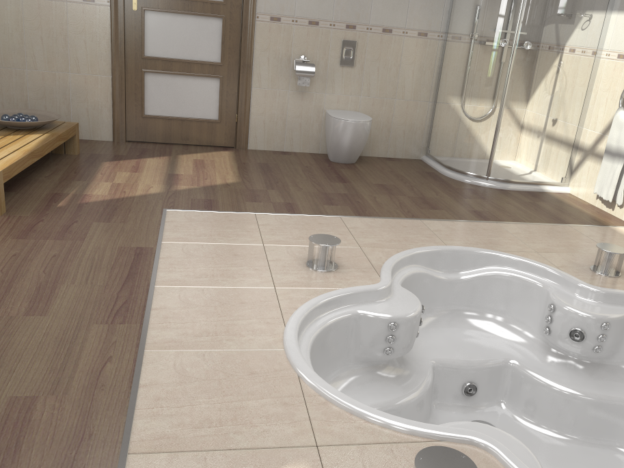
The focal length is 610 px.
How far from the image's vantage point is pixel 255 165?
4.55m

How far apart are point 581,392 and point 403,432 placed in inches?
56.2

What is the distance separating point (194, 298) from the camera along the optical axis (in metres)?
2.38

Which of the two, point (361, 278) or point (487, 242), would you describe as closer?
point (361, 278)

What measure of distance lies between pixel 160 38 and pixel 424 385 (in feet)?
11.1

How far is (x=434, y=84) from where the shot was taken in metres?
5.14

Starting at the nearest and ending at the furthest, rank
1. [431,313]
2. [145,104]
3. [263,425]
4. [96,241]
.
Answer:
[263,425] < [96,241] < [431,313] < [145,104]

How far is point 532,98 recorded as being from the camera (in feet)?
14.4

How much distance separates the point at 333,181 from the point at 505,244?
1.40m

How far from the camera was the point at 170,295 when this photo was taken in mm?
2393

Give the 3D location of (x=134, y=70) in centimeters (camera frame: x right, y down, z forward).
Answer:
(-137, -126, 471)

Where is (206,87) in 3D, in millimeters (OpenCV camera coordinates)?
(-839, -1166, 4862)

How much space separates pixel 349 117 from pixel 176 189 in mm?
1596

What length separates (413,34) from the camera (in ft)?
16.3

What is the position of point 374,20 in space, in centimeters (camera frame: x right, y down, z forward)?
(50, -171, 487)

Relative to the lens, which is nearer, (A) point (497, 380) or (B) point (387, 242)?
(A) point (497, 380)

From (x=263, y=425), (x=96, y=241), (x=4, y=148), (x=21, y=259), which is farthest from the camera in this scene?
(x=4, y=148)

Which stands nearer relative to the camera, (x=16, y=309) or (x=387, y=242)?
(x=16, y=309)

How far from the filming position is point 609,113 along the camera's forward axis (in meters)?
4.26

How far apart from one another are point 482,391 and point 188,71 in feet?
10.8

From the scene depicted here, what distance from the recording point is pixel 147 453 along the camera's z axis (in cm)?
154

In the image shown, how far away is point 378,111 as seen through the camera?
514cm

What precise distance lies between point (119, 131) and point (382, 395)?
3.27 m
